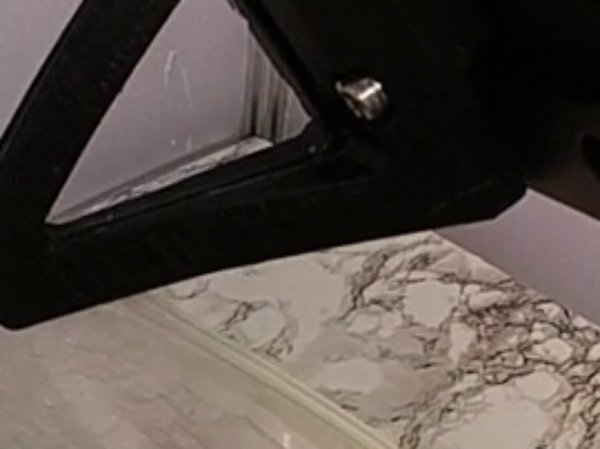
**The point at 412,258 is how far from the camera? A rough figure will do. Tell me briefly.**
23in from the camera.

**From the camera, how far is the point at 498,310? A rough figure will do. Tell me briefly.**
About 21in from the camera.

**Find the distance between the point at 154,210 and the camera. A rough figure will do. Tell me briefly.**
Close to 4in.

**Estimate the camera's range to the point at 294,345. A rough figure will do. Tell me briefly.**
Roughly 19in from the viewpoint.

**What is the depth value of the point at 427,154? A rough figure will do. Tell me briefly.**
4in.

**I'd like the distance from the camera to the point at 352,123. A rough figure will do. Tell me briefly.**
Close to 4in.

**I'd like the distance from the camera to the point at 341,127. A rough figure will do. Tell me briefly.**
Estimated at 4in.

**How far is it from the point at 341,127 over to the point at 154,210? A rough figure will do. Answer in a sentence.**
They're about 1in apart.

